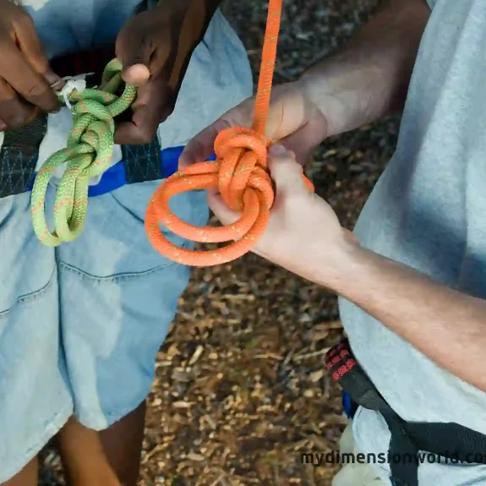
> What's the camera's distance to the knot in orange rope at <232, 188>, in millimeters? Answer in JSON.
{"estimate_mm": 997}
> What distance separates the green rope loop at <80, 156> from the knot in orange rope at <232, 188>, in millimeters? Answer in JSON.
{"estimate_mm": 190}
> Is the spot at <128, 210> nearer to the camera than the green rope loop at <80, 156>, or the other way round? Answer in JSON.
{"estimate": "green rope loop at <80, 156>"}
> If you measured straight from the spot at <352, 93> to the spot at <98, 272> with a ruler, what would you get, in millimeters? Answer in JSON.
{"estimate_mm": 416}
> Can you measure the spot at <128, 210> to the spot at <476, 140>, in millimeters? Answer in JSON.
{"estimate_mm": 508}
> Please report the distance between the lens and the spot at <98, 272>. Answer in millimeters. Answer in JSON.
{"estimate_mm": 1442}
